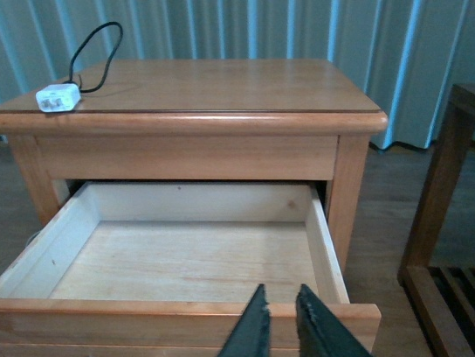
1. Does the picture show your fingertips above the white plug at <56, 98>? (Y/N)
N.
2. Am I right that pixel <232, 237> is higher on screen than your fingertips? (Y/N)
Y.
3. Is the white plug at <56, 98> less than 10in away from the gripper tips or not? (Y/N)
N.
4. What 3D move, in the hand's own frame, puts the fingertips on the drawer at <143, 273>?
Left by 5.7in; down by 8.9in; forward by 11.0in.
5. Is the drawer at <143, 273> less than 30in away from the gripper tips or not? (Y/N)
Y.
